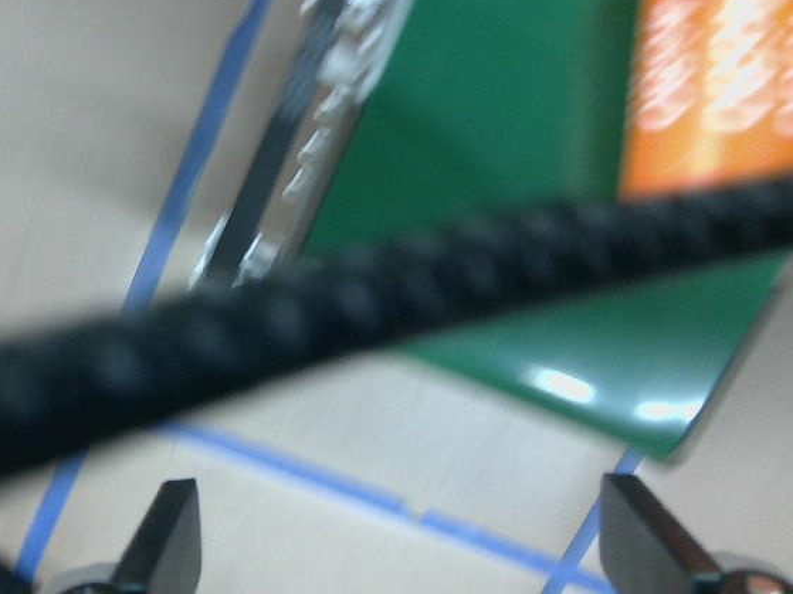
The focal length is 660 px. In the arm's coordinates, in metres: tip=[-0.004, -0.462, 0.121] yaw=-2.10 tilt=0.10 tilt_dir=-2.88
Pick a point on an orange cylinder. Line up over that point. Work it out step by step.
Orange cylinder: at (710, 122)
Where the gripper would land: (352, 334)
Error right in the image ≈ 0.105 m
Error up in the image ≈ 0.087 m
Image right, in the arm's axes = (cos(yaw), sin(yaw)) = (cos(-2.10), sin(-2.10)) = (-0.505, -0.863)
Image up, in the arm's axes = (-sin(yaw), cos(yaw)) = (0.863, -0.505)
Move = error right × image right + error up × image up = 0.105 × (-0.505, -0.863) + 0.087 × (0.863, -0.505) = (0.022, -0.135) m
Target = tip + move = (-0.004, -0.462) + (0.022, -0.135) = (0.018, -0.597) m
Length of the move = √(0.022² + (-0.135)²) = 0.137 m
Lined up before moving (within 0.02 m)? 0.137 ≥ 0.02, so no
